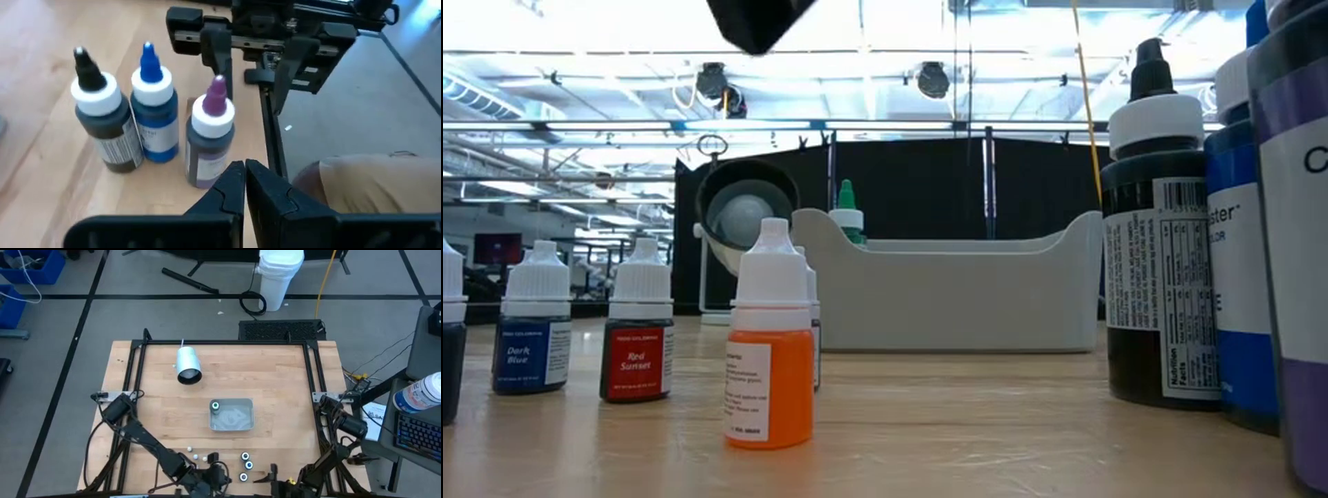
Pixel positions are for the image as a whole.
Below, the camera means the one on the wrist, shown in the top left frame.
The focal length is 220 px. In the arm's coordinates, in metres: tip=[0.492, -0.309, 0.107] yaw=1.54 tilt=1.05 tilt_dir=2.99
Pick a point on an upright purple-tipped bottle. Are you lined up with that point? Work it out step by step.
Upright purple-tipped bottle: pixel (208, 132)
Spot straight below the gripper: (210, 224)
Offset right in the picture ≈ -0.016 m
Offset up in the picture ≈ 0.031 m
Picture right, in the arm's axes = (cos(yaw), sin(yaw)) = (cos(1.54), sin(1.54)) = (0.031, 1.000)
Picture up, in the arm's axes = (-sin(yaw), cos(yaw)) = (-1.000, 0.031)
Move = offset right × picture right + offset up × picture up = -0.016 × (0.031, 1.000) + 0.031 × (-1.000, 0.031) = (-0.031, -0.015) m
Target = tip + move = (0.492, -0.309) + (-0.031, -0.015) = (0.461, -0.324) m
Distance to move = √((-0.031)² + (-0.015)²) = 0.034 m
Lined up (within 0.02 m)? 0.034 ≥ 0.02, so no
